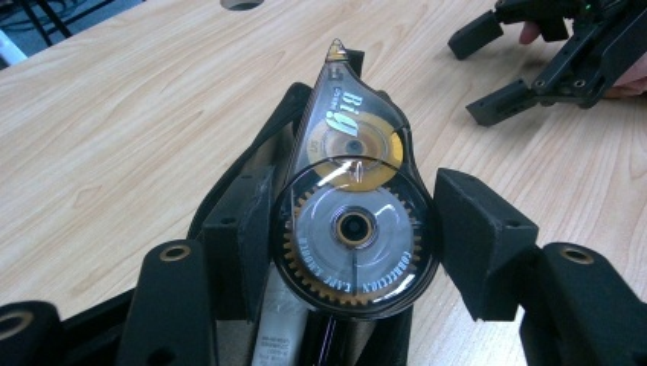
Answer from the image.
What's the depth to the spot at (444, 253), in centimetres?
About 9.5 cm from the camera.
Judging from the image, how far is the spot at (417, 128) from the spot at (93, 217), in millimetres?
About 235 mm, straight-line.
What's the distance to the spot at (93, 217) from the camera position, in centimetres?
21.8 cm from the camera.
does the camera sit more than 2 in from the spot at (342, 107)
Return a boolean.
True
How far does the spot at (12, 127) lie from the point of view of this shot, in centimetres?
That's 26.6 cm.
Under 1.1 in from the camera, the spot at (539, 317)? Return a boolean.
False
